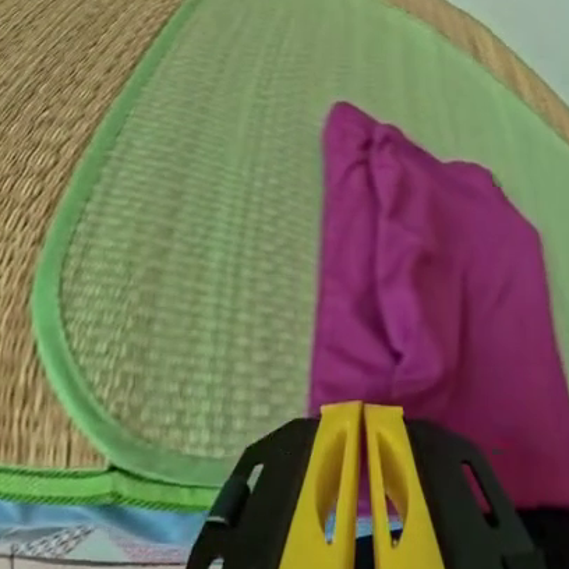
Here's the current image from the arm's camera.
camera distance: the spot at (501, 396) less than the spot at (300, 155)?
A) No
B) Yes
B
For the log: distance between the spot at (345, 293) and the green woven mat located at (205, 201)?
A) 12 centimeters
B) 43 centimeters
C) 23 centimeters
A
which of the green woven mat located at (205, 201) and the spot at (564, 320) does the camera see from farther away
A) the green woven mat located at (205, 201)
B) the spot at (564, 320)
B
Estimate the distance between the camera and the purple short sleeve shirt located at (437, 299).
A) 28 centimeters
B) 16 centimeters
A
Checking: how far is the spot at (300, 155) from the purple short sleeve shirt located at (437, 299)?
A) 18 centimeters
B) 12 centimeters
A
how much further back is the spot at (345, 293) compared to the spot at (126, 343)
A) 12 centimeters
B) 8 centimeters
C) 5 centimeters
C
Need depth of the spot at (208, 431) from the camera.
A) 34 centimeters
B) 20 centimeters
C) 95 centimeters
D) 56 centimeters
B
